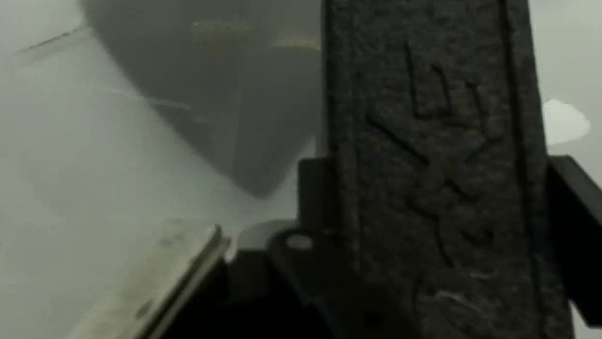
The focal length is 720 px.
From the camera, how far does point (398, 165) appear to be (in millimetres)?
148

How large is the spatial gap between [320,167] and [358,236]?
1.8cm

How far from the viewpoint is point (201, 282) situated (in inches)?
4.40

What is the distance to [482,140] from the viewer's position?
150 mm

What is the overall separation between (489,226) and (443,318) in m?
0.021

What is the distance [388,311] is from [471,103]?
67 millimetres

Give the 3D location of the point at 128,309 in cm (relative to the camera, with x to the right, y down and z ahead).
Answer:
(-2.5, 2.0, 10.5)

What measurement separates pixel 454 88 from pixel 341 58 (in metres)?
0.025

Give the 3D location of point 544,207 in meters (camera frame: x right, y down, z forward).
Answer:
(0.050, 0.008, 0.147)

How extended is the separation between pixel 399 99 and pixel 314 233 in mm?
40

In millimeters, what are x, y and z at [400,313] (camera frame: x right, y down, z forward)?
(13, 19, 98)

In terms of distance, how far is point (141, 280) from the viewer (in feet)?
0.366

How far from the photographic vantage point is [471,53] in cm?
15.5

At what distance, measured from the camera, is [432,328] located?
0.143 m

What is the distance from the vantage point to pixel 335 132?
0.490 feet

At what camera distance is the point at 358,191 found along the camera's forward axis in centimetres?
14.7

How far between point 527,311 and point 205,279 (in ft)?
0.221

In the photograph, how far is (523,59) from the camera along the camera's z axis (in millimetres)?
154
